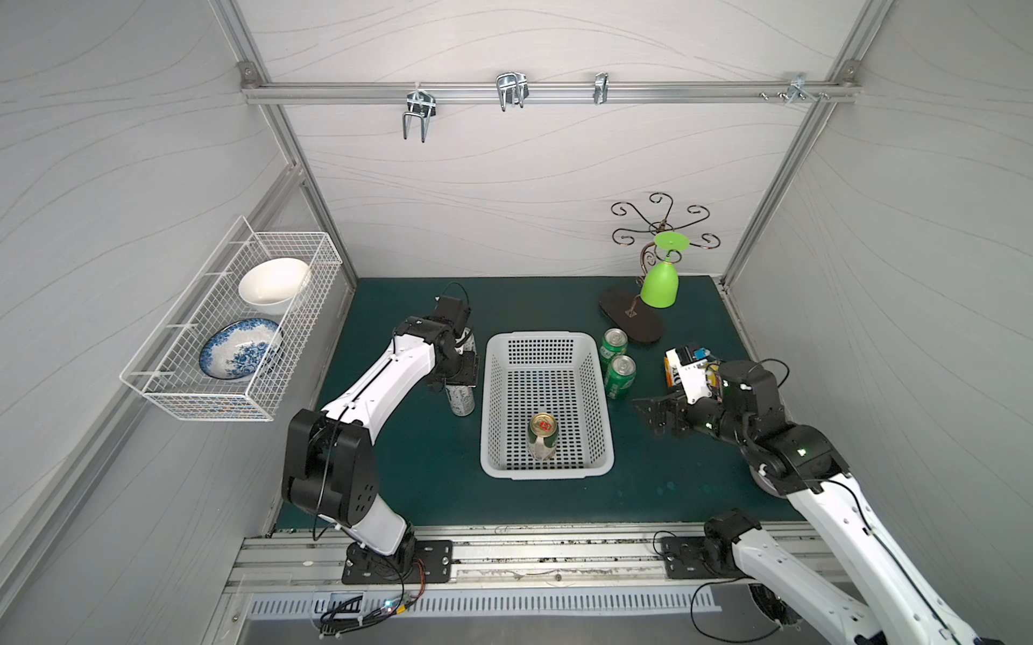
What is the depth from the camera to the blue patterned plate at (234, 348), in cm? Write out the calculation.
Actual size ≈ 10.5 cm
Opposite edges: (219, 378), (249, 318)
Size in pixels = sqrt((249 - 219)^2 + (378 - 318)^2) = 67 px
Focal length ≈ 390 px
Depth = focal length * actual size / size in pixels = 390 * 10.5 / 67 = 61.1 cm
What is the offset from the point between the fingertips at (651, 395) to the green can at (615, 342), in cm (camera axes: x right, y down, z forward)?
-1.5, -8.4, 23.1
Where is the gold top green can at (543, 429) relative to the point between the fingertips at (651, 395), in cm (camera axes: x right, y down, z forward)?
-19.6, 8.5, 7.8
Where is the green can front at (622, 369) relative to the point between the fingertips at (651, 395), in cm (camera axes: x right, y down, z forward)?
-1.0, -2.4, 18.1
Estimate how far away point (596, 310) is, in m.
1.184
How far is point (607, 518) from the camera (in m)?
0.799
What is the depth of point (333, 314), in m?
1.181
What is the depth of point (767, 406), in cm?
52.0
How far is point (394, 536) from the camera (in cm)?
62.8
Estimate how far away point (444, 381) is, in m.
0.778
